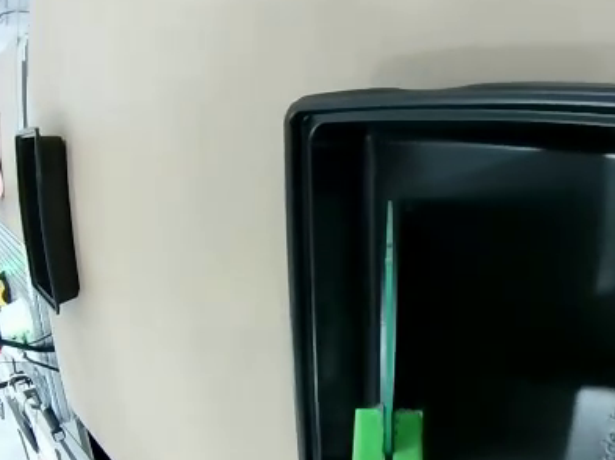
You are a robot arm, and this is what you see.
- Assess if the point at column 36, row 370 is at a larger distance from the camera than the point at column 263, row 108.
1: Yes
2: No
- 1: Yes
- how far past the point at column 509, row 427 is the point at column 10, row 19, depth-wise
1: 4366 millimetres
2: 2603 millimetres
3: 7322 millimetres
- 2: 2603 millimetres
- Guess how far the point at column 118, row 221 is from the lens.
1: 665 millimetres
2: 1030 millimetres
3: 430 millimetres
- 3: 430 millimetres
- Figure out whether the point at column 38, row 152 or the point at column 17, row 233 is nearer the camera.
1: the point at column 38, row 152
2: the point at column 17, row 233
- 1: the point at column 38, row 152
- Calculate the distance from the point at column 263, row 108 to the point at column 118, row 221.
1: 486 millimetres
2: 148 millimetres
3: 220 millimetres
4: 327 millimetres
- 3: 220 millimetres
- Length of the straight line joining the point at column 509, row 427 and the point at column 17, row 233?
1: 1748 millimetres
2: 168 millimetres
3: 367 millimetres
4: 801 millimetres
- 1: 1748 millimetres
- I'm wondering how far the point at column 38, row 152 is from the point at column 10, row 19.
1: 2943 millimetres
2: 4141 millimetres
3: 5827 millimetres
4: 8199 millimetres
- 1: 2943 millimetres
